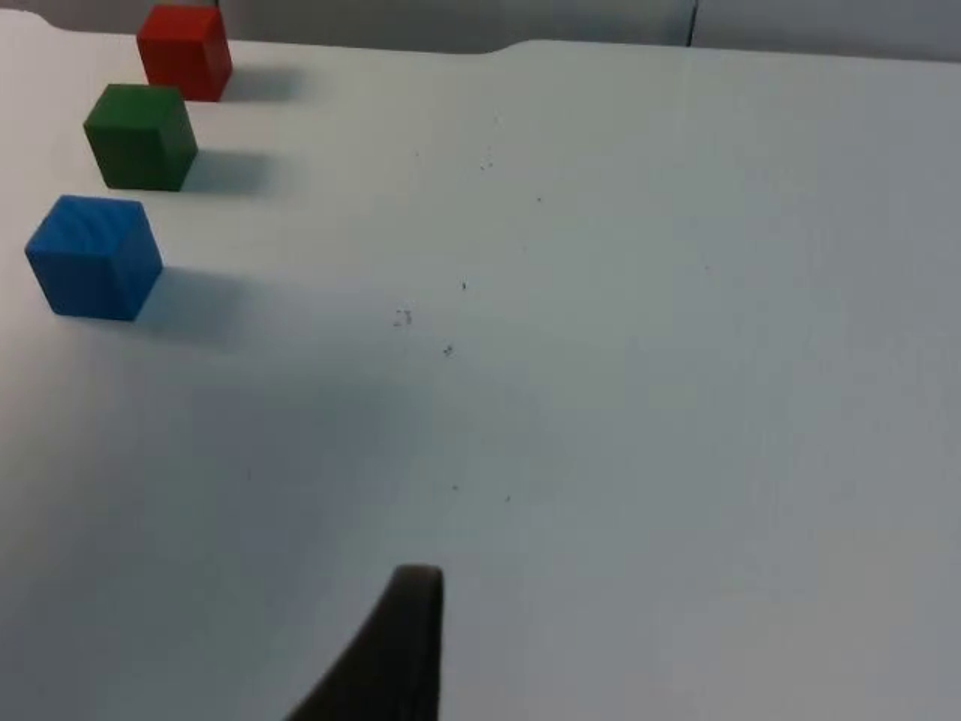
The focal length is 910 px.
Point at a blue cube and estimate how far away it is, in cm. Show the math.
Location: (92, 251)
Endpoints: (89, 316), (98, 199)
Size in the image = sqrt((98 - 89)^2 + (316 - 199)^2) = 117 px
Physical size: about 6.7 cm
Distance from the camera = focal length * physical size / size in the image = 910 * 6.7 / 117 = 52.1 cm
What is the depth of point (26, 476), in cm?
46.7
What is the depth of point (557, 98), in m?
0.687
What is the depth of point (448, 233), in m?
0.589
